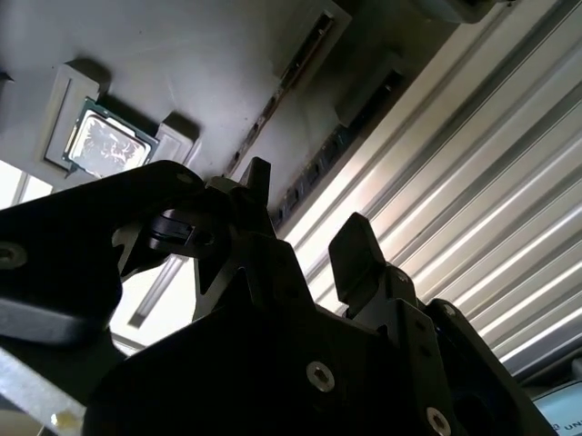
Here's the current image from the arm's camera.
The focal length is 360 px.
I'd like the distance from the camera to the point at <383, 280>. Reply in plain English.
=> 0.120 meters, roughly.
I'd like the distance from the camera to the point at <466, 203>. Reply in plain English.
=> 0.212 meters, roughly.
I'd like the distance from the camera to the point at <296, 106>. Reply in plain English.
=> 0.175 meters, roughly.
